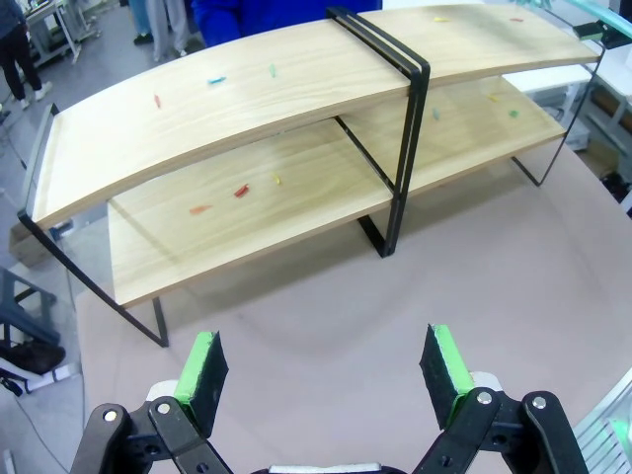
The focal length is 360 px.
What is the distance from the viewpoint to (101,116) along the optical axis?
34.5 cm

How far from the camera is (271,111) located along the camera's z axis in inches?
12.39

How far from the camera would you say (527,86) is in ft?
2.829

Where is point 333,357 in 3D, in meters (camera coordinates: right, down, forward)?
(0.026, 0.177, 0.529)

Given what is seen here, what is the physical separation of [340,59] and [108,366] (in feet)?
1.951

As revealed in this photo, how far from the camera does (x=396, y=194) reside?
1.545 feet

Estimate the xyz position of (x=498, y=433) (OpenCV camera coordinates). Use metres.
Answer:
(0.053, 0.055, 0.084)

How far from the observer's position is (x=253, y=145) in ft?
1.830

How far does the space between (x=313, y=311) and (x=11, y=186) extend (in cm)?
281.2

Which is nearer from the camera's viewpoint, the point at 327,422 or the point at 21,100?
the point at 327,422

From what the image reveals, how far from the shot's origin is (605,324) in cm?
50.9

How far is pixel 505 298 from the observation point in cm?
55.8

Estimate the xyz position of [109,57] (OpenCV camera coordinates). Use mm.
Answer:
(-2057, -1835, 2813)

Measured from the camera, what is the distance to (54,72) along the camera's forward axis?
9.624ft

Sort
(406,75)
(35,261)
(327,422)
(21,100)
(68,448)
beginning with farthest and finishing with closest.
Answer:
1. (21,100)
2. (35,261)
3. (68,448)
4. (327,422)
5. (406,75)

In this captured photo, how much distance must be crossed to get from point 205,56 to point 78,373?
1.547 metres

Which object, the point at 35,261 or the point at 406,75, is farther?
the point at 35,261

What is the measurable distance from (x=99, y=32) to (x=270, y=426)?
188.68 inches

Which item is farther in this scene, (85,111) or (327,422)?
(327,422)

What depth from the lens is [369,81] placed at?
1.093 feet

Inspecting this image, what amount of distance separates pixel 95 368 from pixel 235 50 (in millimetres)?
559

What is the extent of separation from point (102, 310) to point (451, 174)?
25.57 inches

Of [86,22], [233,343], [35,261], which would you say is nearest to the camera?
[233,343]
